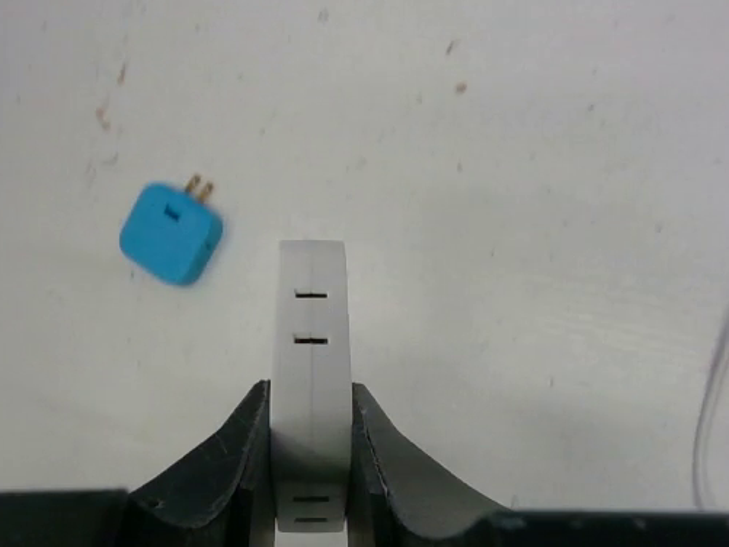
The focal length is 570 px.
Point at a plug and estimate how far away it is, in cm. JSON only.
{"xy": [170, 233], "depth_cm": 37.4}
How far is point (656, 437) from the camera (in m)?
0.277
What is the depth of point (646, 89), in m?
0.292
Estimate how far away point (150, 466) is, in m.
0.383
